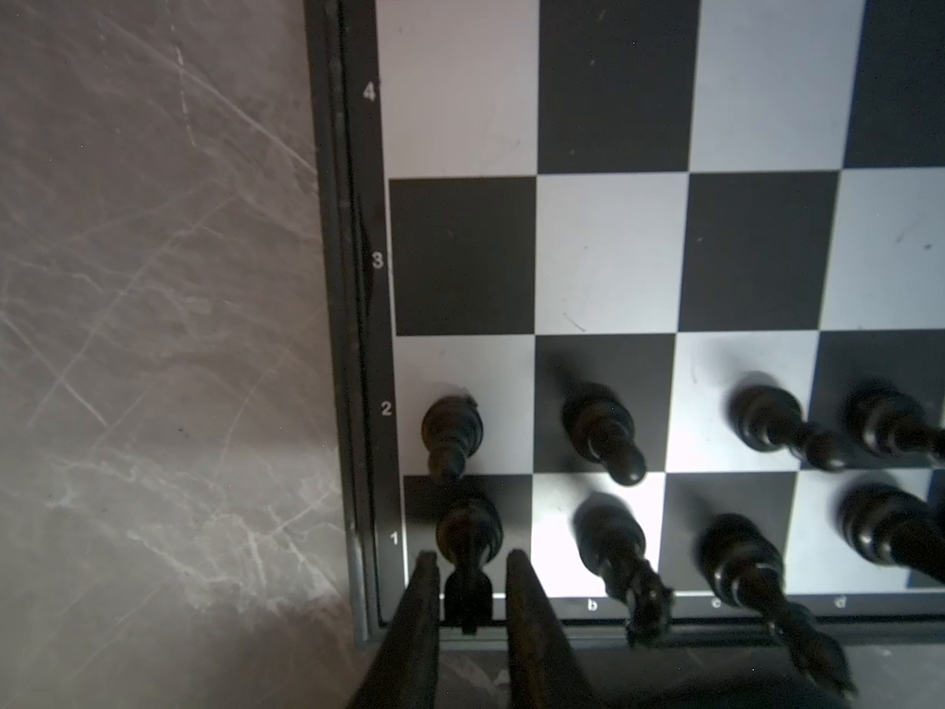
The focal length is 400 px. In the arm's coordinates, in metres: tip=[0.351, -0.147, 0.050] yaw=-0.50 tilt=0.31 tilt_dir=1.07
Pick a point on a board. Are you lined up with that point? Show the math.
Board: at (671, 200)
Spot straight below the gripper: (470, 577)
Offset right in the image: about 0.048 m
Offset up in the image: about 0.082 m
Image right, in the arm's axes = (cos(yaw), sin(yaw)) = (cos(-0.50), sin(-0.50)) = (0.878, -0.479)
Image up, in the arm's axes = (-sin(yaw), cos(yaw)) = (0.479, 0.878)
Move = offset right * image right + offset up * image up = 0.048 * (0.878, -0.479) + 0.082 * (0.479, 0.878) = (0.081, 0.049) m
New position = tip + move = (0.351, -0.147) + (0.081, 0.049) = (0.432, -0.098) m
Length of the move = sqrt(0.081^2 + 0.049^2) = 0.095 m
Lined up (within 0.02 m)? 0.095 >= 0.02, so no
